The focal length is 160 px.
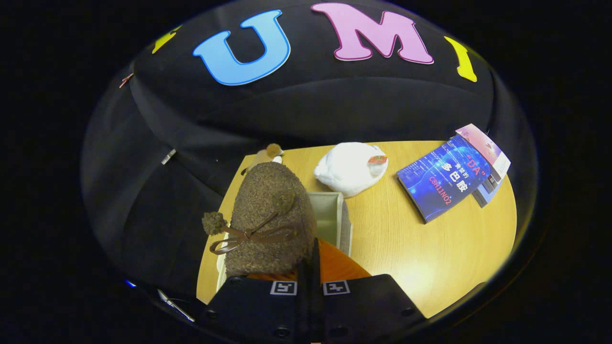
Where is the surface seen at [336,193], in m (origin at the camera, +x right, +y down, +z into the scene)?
(0.042, 0.027, 0.242)

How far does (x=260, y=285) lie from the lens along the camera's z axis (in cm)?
6.1

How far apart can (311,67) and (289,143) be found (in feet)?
1.259

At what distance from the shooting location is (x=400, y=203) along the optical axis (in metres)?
0.356

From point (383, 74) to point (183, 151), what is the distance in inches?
39.42

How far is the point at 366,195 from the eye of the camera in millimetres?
405

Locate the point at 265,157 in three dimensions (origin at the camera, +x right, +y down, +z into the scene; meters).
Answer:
(-0.163, -0.085, 0.552)

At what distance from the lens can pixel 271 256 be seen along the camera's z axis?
0.318 ft

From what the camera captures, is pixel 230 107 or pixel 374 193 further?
pixel 230 107

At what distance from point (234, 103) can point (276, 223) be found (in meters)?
0.600

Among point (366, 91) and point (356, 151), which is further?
point (366, 91)

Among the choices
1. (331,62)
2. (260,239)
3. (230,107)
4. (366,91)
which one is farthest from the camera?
(230,107)

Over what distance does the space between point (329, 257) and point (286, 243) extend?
0.036 metres

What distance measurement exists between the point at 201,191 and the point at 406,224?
0.973 meters

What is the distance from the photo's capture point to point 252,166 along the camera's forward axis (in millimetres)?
551

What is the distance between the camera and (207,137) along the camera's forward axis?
656 millimetres

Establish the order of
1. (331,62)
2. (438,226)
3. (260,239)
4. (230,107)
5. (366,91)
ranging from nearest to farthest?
(260,239), (438,226), (331,62), (366,91), (230,107)

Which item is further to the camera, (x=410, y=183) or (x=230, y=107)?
(x=230, y=107)

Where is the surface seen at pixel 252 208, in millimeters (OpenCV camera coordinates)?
(-51, 30, 129)

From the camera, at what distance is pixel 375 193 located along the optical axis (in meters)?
0.399

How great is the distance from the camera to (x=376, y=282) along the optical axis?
2.36 inches

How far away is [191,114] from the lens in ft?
1.741

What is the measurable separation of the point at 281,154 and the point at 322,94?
322 millimetres
